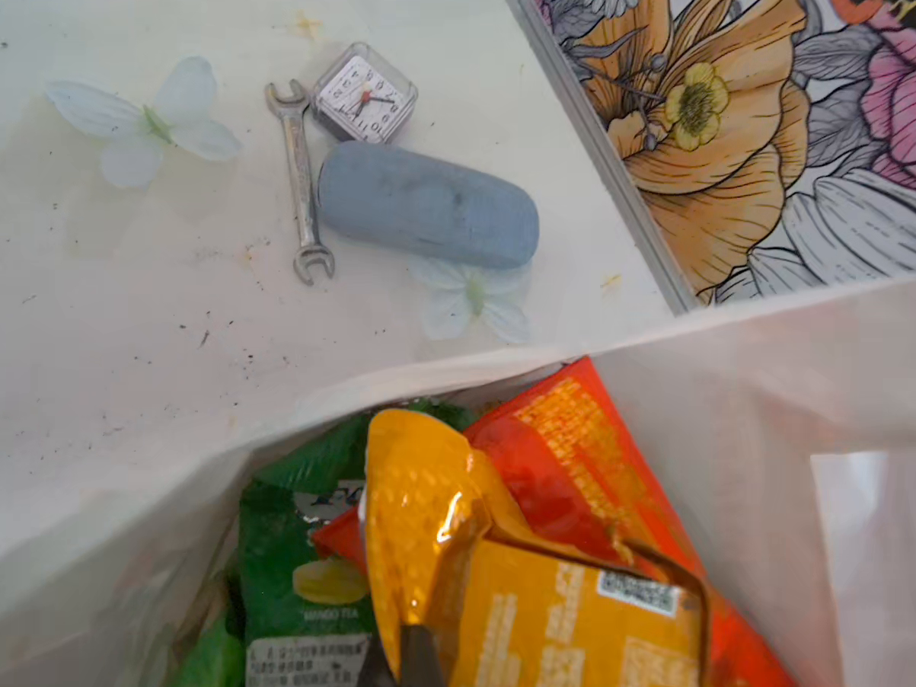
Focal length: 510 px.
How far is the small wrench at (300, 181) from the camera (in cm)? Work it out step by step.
Real span ≈ 12.3 cm
Edges: (287, 99), (314, 263)
Span in pixels = √((314 - 287)² + (263 - 99)²) = 166 px
Distance = focal length · real span / span in pixels = 510 · 12.3 / 166 = 37.8 cm
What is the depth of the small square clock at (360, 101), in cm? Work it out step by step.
Real span ≈ 6.5 cm
Edges: (332, 132), (393, 66)
Span in pixels = √((393 - 332)² + (132 - 66)²) = 90 px
Distance = focal length · real span / span in pixels = 510 · 6.5 / 90 = 36.8 cm
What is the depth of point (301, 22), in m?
0.402
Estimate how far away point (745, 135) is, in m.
0.425
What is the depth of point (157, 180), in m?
0.331
